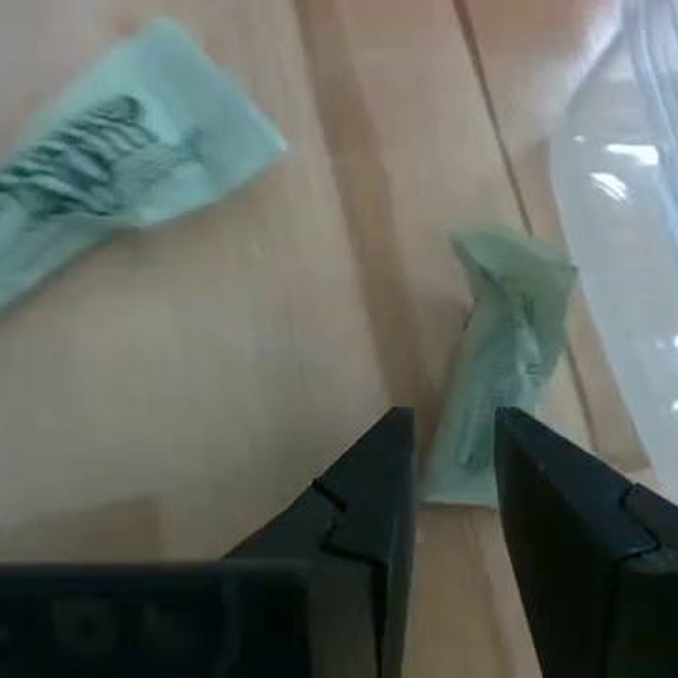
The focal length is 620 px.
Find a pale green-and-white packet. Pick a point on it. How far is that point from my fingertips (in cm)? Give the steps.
Where the fingertips would meet: pixel (470, 442), depth: about 10.9 cm
Pale green-and-white packet: pixel (520, 274), depth: about 12.7 cm
Forward = object depth - fingertip depth = 12.7 - 10.9 = 1.8 cm
Right of the fingertips: about 1.2 cm
Down from the fingertips: about -3.1 cm
Total distance = sqrt(forward^2 + right^2 + down^2) = sqrt(1.8^2 + 1.2^2 + (-3.1)^2) = 3.8 cm
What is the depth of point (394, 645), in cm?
7.6
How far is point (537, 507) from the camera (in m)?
0.083
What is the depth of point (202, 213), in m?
0.115
